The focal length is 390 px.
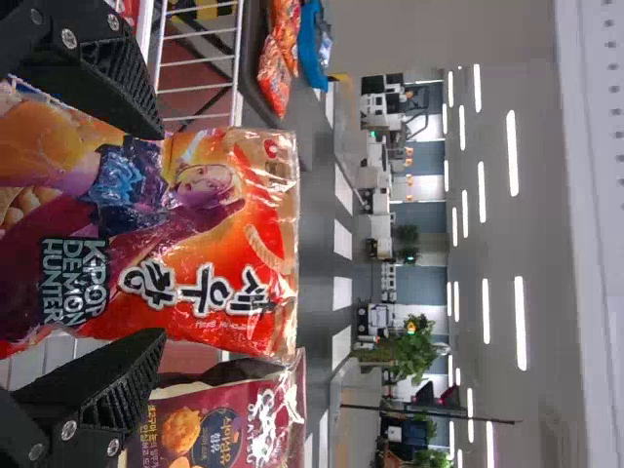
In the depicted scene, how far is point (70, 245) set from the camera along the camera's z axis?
0.633 feet

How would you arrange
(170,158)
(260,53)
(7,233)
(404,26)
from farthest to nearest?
(404,26) > (260,53) > (170,158) > (7,233)

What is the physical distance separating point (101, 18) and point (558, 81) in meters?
0.282

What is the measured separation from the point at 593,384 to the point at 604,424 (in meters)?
0.022

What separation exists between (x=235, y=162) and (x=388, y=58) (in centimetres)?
216.6

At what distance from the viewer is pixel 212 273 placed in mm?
220

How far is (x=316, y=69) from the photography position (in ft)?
5.168

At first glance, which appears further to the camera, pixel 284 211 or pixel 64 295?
pixel 284 211

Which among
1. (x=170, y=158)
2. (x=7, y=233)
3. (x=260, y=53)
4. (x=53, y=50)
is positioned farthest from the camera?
(x=260, y=53)

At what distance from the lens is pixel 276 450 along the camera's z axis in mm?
269

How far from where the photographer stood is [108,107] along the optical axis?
4.95 inches

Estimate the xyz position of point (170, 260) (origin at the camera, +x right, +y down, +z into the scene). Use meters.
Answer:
(-0.080, 0.016, 0.210)

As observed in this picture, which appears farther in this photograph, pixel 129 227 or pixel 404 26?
pixel 404 26

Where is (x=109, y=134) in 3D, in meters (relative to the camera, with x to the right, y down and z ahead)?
(-0.120, -0.057, 0.222)

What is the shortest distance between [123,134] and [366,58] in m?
2.182

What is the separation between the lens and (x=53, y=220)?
0.194m

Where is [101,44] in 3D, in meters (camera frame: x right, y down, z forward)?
(-0.062, -0.054, 0.110)

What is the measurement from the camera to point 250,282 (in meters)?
0.231

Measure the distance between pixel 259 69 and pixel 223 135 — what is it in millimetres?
885

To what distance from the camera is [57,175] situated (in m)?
0.201

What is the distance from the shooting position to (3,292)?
0.189 m

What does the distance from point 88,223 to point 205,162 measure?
78 millimetres

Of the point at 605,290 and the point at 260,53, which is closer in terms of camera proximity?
the point at 605,290
